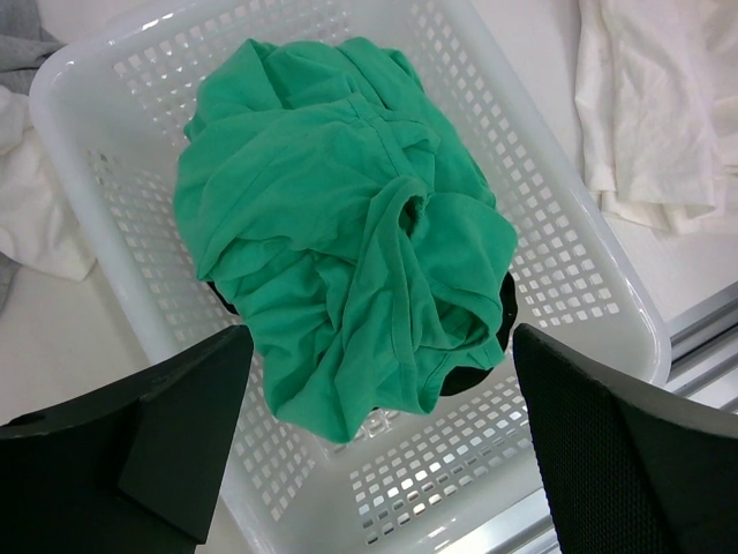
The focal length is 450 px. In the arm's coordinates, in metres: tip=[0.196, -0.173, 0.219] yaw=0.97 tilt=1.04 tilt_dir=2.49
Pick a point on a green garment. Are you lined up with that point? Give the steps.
Green garment: at (334, 204)
Spot straight below the gripper: (366, 341)
Gap right in the image ≈ -0.016 m
Gap up in the image ≈ 0.068 m
Image right, in the arm's axes = (cos(yaw), sin(yaw)) = (cos(0.97), sin(0.97)) = (0.565, 0.825)
Image up, in the arm's axes = (-sin(yaw), cos(yaw)) = (-0.825, 0.565)
Move = gap right × image right + gap up × image up = -0.016 × (0.565, 0.825) + 0.068 × (-0.825, 0.565) = (-0.065, 0.025) m
Goal = tip + move = (0.196, -0.173) + (-0.065, 0.025) = (0.131, -0.148) m
Length of the move = √((-0.065)² + 0.025²) = 0.070 m
Lined up (within 0.02 m)? 0.070 ≥ 0.02, so no
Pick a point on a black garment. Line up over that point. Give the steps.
Black garment: at (462, 377)
Spot straight below the gripper: (366, 341)
Gap right in the image ≈ 0.070 m
Gap up in the image ≈ -0.022 m
Image right, in the arm's axes = (cos(yaw), sin(yaw)) = (cos(0.97), sin(0.97)) = (0.565, 0.825)
Image up, in the arm's axes = (-sin(yaw), cos(yaw)) = (-0.825, 0.565)
Move = gap right × image right + gap up × image up = 0.070 × (0.565, 0.825) + (-0.022) × (-0.825, 0.565) = (0.058, 0.045) m
Goal = tip + move = (0.196, -0.173) + (0.058, 0.045) = (0.254, -0.128) m
Length of the move = √(0.058² + 0.045²) = 0.073 m
Lined up before moving (within 0.02 m)? 0.073 ≥ 0.02, so no
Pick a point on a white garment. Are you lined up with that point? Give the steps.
White garment: at (657, 69)
Spot straight below the gripper: (366, 341)
Gap right in the image ≈ 0.236 m
Gap up in the image ≈ 0.214 m
Image right, in the arm's axes = (cos(yaw), sin(yaw)) = (cos(0.97), sin(0.97)) = (0.565, 0.825)
Image up, in the arm's axes = (-sin(yaw), cos(yaw)) = (-0.825, 0.565)
Move = gap right × image right + gap up × image up = 0.236 × (0.565, 0.825) + 0.214 × (-0.825, 0.565) = (-0.043, 0.316) m
Goal = tip + move = (0.196, -0.173) + (-0.043, 0.316) = (0.153, 0.143) m
Length of the move = √((-0.043)² + 0.316²) = 0.319 m
Lined up (within 0.02 m)? 0.319 ≥ 0.02, so no
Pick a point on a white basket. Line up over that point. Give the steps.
White basket: at (113, 97)
Spot straight below the gripper: (366, 341)
Gap right in the image ≈ -0.160 m
Gap up in the image ≈ 0.155 m
Image right, in the arm's axes = (cos(yaw), sin(yaw)) = (cos(0.97), sin(0.97)) = (0.565, 0.825)
Image up, in the arm's axes = (-sin(yaw), cos(yaw)) = (-0.825, 0.565)
Move = gap right × image right + gap up × image up = -0.160 × (0.565, 0.825) + 0.155 × (-0.825, 0.565) = (-0.218, -0.044) m
Goal = tip + move = (0.196, -0.173) + (-0.218, -0.044) = (-0.022, -0.217) m
Length of the move = √((-0.218)² + (-0.044)²) = 0.222 m
Lined up before moving (within 0.02 m)? 0.222 ≥ 0.02, so no
